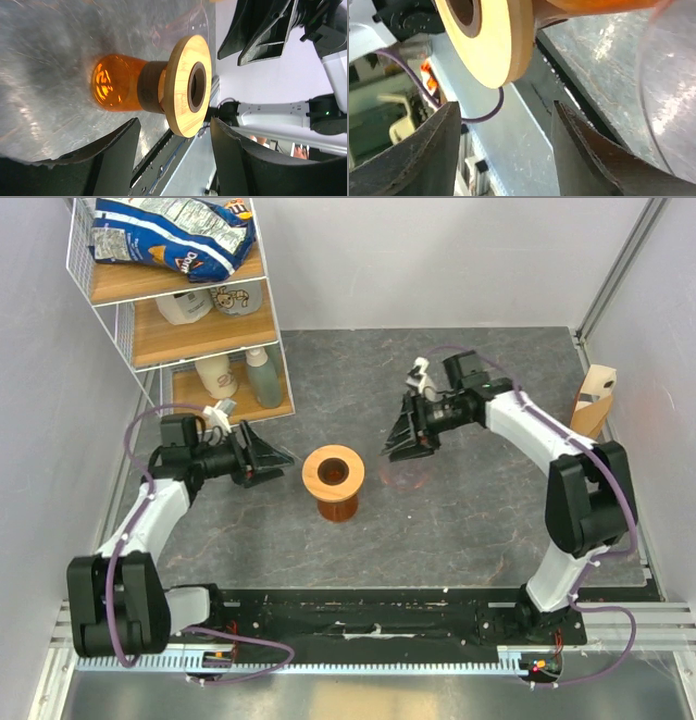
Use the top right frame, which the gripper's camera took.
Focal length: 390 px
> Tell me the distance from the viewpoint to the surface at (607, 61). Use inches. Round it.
Approximately 14 in.
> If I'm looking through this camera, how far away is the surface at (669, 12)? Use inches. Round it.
Approximately 11 in.
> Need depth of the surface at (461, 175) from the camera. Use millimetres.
Approximately 1164 mm.
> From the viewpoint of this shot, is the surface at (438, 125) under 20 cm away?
Yes.
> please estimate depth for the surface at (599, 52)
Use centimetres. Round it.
Approximately 36 cm.
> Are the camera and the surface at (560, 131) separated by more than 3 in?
Yes.
